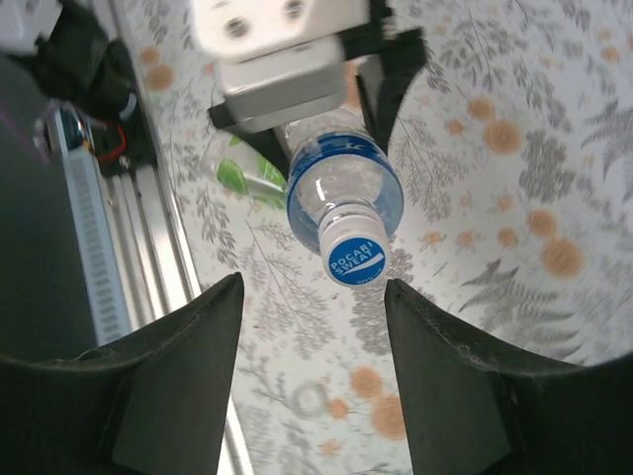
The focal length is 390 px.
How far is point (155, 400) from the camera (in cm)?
7.0
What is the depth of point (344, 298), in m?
0.42
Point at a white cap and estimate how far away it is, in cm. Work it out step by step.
Pixel: (352, 235)
Endpoints: (345, 205), (363, 284)
Size in the image = sqrt((363 - 345)^2 + (284 - 205)^2) = 81 px
Physical size: about 3.7 cm
Distance = focal length * physical size / size in the image = 390 * 3.7 / 81 = 17.8 cm
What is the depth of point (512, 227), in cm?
41.3
